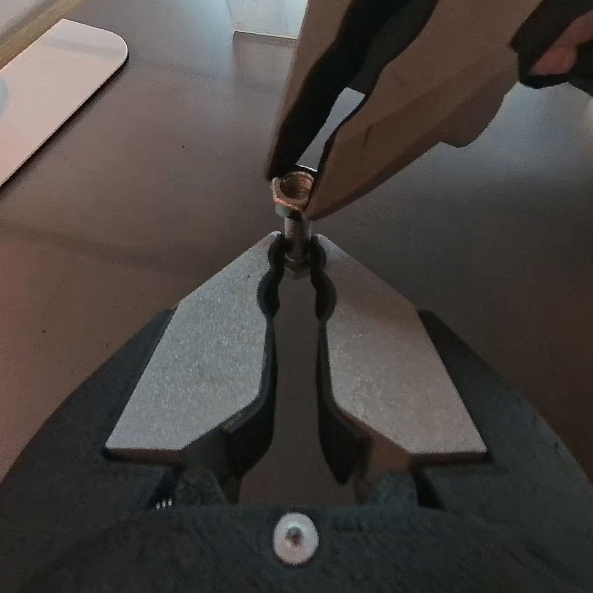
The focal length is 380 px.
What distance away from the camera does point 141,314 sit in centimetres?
18.1

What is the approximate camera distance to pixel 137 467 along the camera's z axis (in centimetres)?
6.4

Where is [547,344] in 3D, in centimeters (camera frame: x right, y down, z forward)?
(11.6, 2.1, 17.6)

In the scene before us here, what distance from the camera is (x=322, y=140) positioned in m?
0.239

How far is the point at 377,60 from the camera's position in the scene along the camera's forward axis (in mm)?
124

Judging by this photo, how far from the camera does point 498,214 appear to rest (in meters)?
0.206

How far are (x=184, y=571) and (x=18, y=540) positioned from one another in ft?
0.084

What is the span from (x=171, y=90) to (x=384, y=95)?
205 mm

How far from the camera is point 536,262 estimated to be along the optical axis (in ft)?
0.635

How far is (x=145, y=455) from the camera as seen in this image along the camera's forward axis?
6.6cm

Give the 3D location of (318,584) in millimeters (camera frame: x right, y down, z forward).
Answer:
(3, 34, 48)

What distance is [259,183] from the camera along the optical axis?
0.702ft

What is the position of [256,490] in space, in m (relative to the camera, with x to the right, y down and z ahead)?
(-0.015, 0.073, 0.152)

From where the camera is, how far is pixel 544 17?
0.250 ft

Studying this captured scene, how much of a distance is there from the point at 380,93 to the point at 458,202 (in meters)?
0.135
